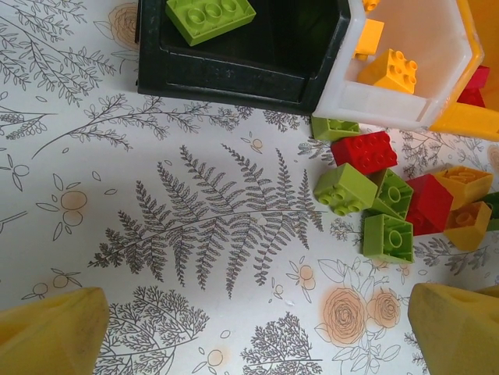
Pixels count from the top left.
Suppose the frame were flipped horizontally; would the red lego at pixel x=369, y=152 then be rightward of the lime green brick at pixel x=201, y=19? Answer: no
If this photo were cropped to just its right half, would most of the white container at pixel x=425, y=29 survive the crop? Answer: yes
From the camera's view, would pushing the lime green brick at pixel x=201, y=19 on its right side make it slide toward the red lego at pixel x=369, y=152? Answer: no
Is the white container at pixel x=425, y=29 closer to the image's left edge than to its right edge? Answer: no
